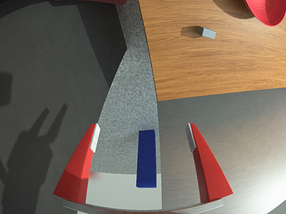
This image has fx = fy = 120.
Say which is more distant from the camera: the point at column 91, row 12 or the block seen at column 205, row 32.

The point at column 91, row 12.

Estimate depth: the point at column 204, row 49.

251 millimeters.

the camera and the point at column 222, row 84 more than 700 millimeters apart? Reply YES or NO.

NO.

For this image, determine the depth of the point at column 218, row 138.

400 millimeters.

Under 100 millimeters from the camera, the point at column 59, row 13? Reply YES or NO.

NO.

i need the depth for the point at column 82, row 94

313 millimeters.

